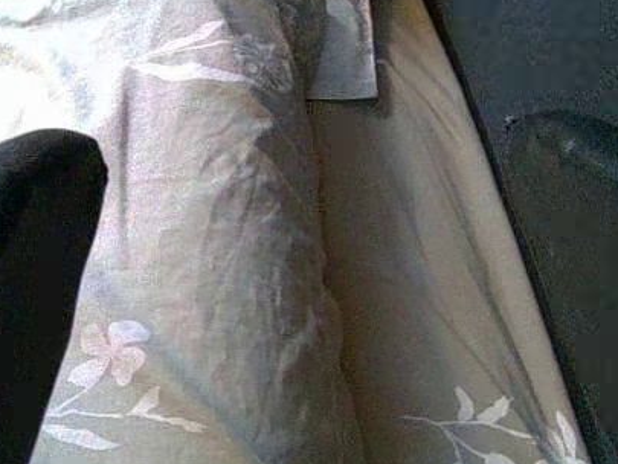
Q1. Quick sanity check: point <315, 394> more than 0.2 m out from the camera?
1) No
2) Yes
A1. 2

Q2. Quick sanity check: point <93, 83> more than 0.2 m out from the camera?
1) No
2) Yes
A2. 2

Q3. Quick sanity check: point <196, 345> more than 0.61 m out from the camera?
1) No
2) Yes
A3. 1

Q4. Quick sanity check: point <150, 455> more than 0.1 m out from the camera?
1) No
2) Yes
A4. 2

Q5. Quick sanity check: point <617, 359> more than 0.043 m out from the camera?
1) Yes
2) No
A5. 1

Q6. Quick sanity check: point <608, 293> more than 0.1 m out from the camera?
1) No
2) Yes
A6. 1

